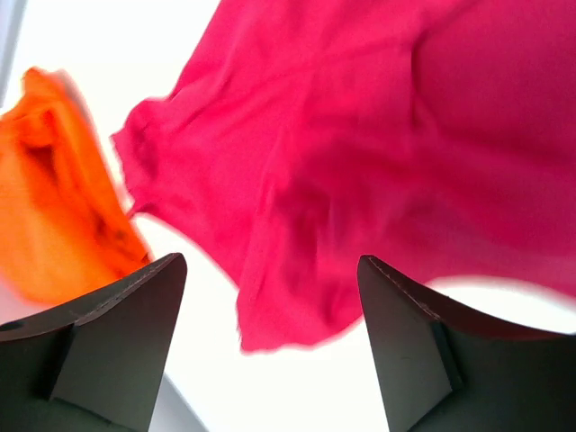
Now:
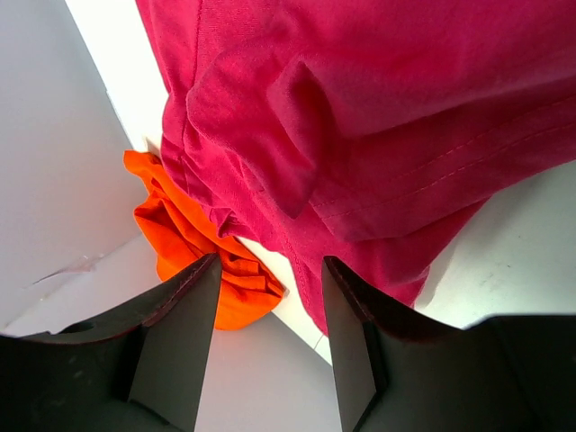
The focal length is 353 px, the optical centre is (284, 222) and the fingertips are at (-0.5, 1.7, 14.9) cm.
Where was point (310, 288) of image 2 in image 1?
[259, 292]
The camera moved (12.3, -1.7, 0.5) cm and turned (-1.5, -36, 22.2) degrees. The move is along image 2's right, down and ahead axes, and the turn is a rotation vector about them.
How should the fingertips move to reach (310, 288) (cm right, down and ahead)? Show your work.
Match in image 1: (259, 292)
Lens distortion: small
With the camera's turn undone = (259, 292) rotated by (1.5, 36, -22.2) degrees = (533, 251)
Shift in x = 533 - 310 = 223 px
Pixels from centre = 533 - 284 = 249 px
Depth = (focal length × move right - pixels from centre × move ahead) / shift = (353 × 12.3 - 249 × 0.5) / 223 = (4341.9 - 124.5) / 223 = 4217.4 / 223 = 18.9 cm
Right of the camera = (x - centre x) × depth / focal length = (310 - 284) × 18.9 / 353 = 1.4 cm
Down from the camera = (y - centre y) × depth / focal length = (288 - 222) × 18.9 / 353 = 3.5 cm
From the fingertips = (right, down, depth) - fingertips = (1.4, 3.5, 18.9) - (-0.5, 1.7, 14.9) = (1.9, 1.8, 4.0) cm
Between the fingers? no
